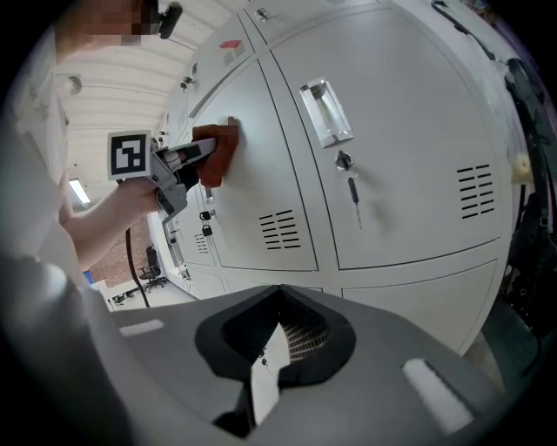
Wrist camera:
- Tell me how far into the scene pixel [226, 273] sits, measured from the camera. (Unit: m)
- Relative to the camera, pixel [226, 273] sits at a depth of 0.323 m.
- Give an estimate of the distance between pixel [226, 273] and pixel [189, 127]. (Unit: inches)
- Between pixel [226, 273] and pixel [189, 127], the distance is 17.8 in.
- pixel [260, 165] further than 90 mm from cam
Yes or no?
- Yes
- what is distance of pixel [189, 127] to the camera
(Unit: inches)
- Pixel [189, 127] lies at roughly 12.1 in from the camera.
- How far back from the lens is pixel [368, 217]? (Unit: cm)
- The camera sees pixel [368, 217] at a depth of 14.2 cm.
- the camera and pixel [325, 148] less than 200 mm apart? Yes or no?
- Yes
